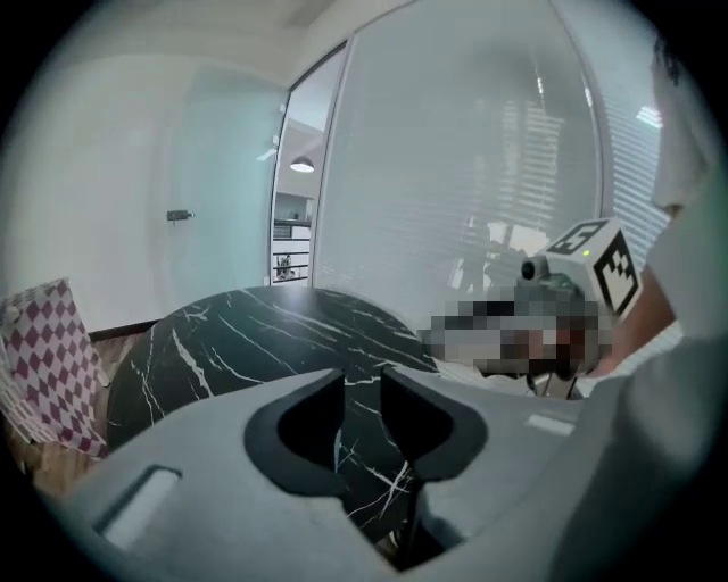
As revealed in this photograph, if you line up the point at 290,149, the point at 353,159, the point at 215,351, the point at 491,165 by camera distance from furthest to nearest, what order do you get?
the point at 290,149, the point at 353,159, the point at 491,165, the point at 215,351

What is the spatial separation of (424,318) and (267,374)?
19.96 inches

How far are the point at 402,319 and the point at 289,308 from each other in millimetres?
420

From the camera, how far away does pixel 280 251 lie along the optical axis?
2.153 m

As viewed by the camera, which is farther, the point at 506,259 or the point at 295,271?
the point at 295,271

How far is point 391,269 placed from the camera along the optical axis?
2.145 ft

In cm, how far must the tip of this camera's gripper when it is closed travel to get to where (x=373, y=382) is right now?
27.6

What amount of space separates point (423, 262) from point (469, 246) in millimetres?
157

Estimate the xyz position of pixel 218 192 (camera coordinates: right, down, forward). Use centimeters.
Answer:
(-127.8, -84.1, 112.2)

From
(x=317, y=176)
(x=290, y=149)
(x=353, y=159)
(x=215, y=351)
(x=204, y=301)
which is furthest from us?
(x=290, y=149)

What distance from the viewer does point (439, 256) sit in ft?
1.725

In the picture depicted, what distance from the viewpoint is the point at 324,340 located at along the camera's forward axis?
1.475 feet

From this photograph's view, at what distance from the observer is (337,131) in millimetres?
726

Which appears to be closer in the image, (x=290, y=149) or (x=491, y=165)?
(x=491, y=165)

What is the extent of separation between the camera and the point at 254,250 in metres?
1.577

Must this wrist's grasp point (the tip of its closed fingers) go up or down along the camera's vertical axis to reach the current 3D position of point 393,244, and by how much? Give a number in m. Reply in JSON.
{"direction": "up", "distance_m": 0.218}

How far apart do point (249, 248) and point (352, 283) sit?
4.507 feet

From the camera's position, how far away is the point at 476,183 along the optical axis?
41.3cm

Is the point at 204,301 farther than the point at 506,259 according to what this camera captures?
Yes

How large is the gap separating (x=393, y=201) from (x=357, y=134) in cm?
42.4

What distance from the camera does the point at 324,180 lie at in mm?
835

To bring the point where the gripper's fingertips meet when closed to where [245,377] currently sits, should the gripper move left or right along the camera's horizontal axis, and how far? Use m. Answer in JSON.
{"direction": "left", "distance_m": 0.253}

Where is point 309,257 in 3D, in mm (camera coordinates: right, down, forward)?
(-333, -187, 1013)

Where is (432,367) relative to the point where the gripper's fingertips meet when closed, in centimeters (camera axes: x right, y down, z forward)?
(16.7, 15.2, 28.9)

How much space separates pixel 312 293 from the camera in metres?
0.706

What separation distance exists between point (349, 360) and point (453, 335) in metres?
0.316

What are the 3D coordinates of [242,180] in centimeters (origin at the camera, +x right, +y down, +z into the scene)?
(-112.1, -99.9, 123.3)
